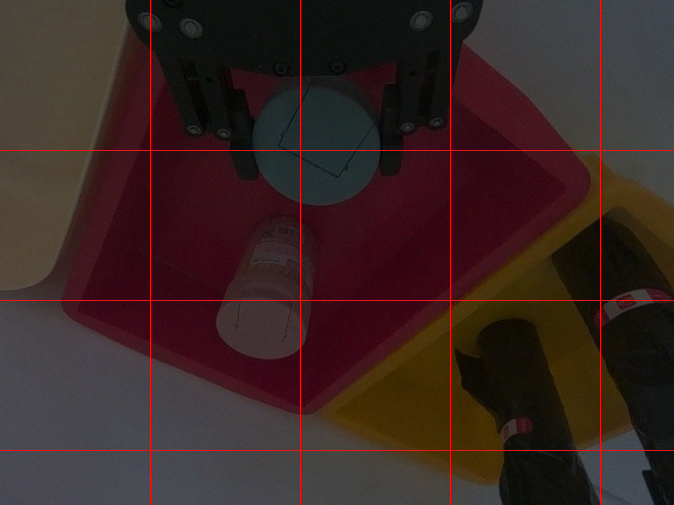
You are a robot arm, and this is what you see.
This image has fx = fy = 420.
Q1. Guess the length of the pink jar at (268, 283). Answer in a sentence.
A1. Taking its longest dimension, the pink jar at (268, 283) measures about 89 millimetres.

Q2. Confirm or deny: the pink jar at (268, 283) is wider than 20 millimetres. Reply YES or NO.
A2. YES.

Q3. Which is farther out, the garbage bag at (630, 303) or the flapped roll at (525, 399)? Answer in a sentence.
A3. Comparing the garbage bag at (630, 303) with the flapped roll at (525, 399), the object at greater depth is the flapped roll.

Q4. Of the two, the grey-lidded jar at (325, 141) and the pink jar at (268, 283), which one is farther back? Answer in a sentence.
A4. Checking the grey-lidded jar at (325, 141) against the pink jar at (268, 283), the farther from the camera turns out to be the pink jar.

